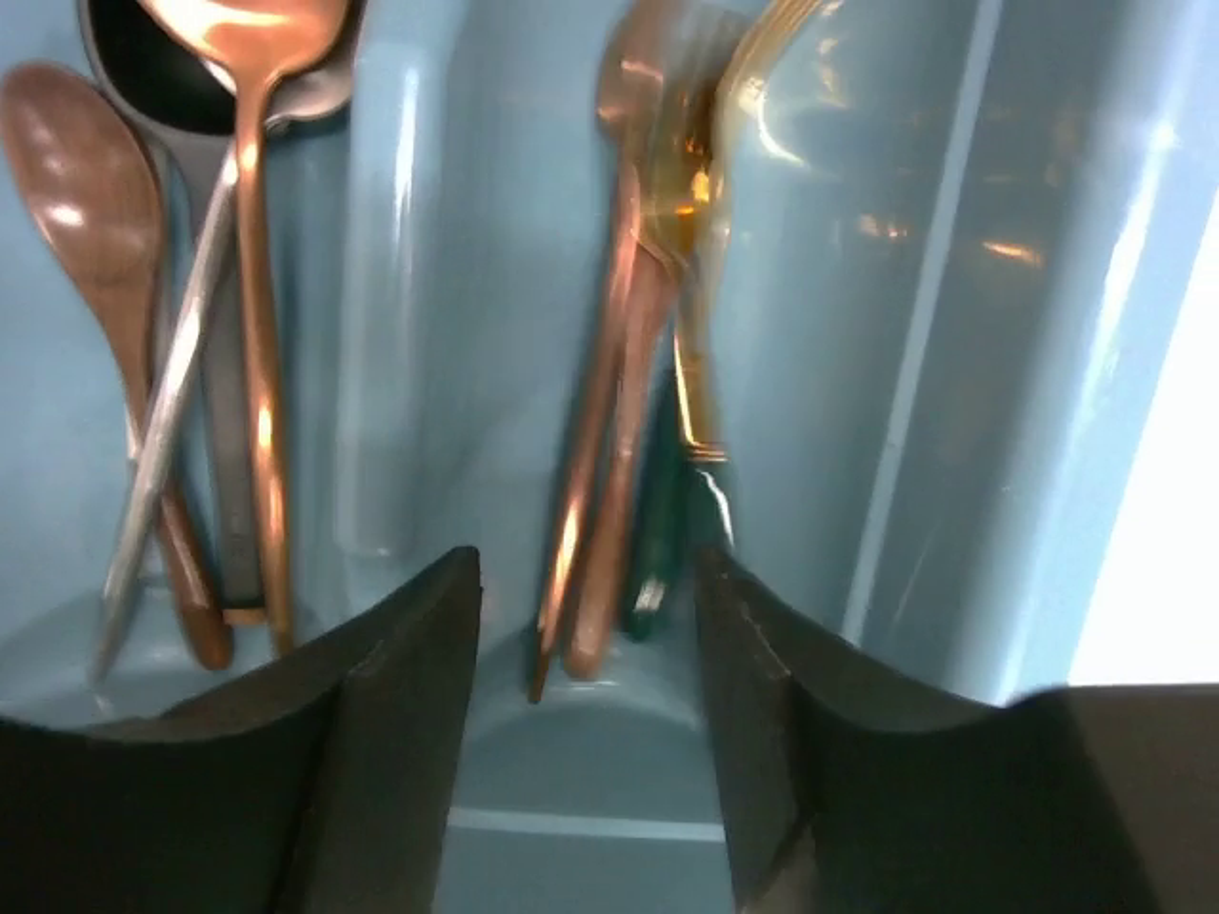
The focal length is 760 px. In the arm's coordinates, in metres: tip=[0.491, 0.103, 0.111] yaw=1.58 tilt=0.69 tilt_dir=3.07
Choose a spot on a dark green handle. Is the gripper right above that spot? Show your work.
Dark green handle: pixel (658, 551)
Spot straight below the gripper: (580, 492)
Error right in the image ≈ 0.021 m
Error up in the image ≈ -0.017 m
Image right, in the arm's axes = (cos(yaw), sin(yaw)) = (cos(1.58), sin(1.58)) = (-0.009, 1.000)
Image up, in the arm's axes = (-sin(yaw), cos(yaw)) = (-1.000, -0.009)
Move = error right × image right + error up × image up = 0.021 × (-0.009, 1.000) + (-0.017) × (-1.000, -0.009) = (0.017, 0.021) m
Target = tip + move = (0.491, 0.103) + (0.017, 0.021) = (0.508, 0.124) m
Length of the move = √(0.017² + 0.021²) = 0.027 m
Lined up (within 0.02 m)? 0.027 ≥ 0.02, so no
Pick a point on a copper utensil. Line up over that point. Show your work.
Copper utensil: pixel (82, 170)
Spot straight below the gripper: (580, 492)
Error right in the image ≈ -0.111 m
Error up in the image ≈ 0.082 m
Image right, in the arm's axes = (cos(yaw), sin(yaw)) = (cos(1.58), sin(1.58)) = (-0.009, 1.000)
Image up, in the arm's axes = (-sin(yaw), cos(yaw)) = (-1.000, -0.009)
Move = error right × image right + error up × image up = -0.111 × (-0.009, 1.000) + 0.082 × (-1.000, -0.009) = (-0.081, -0.112) m
Target = tip + move = (0.491, 0.103) + (-0.081, -0.112) = (0.410, -0.009) m
Length of the move = √((-0.081)² + (-0.112)²) = 0.138 m
Lined up before the move (within 0.02 m)? 0.138 ≥ 0.02, so no
